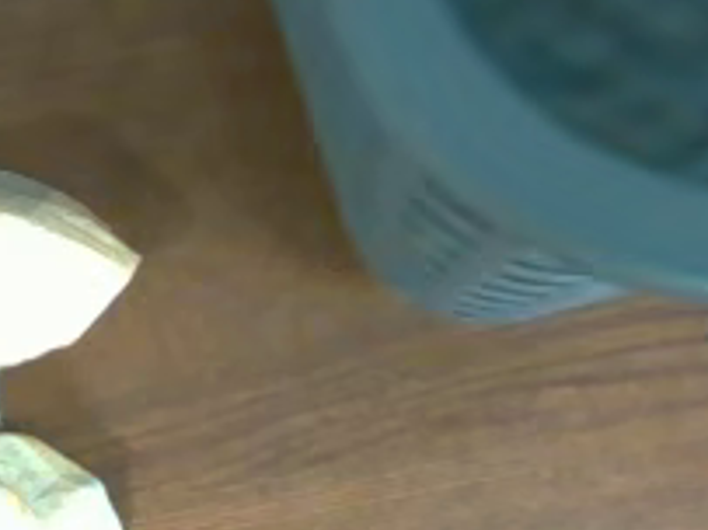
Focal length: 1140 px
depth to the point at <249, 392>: 0.455 m
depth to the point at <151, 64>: 0.486 m
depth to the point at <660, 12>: 0.493 m
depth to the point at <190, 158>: 0.477 m
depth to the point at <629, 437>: 0.469 m
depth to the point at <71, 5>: 0.488 m
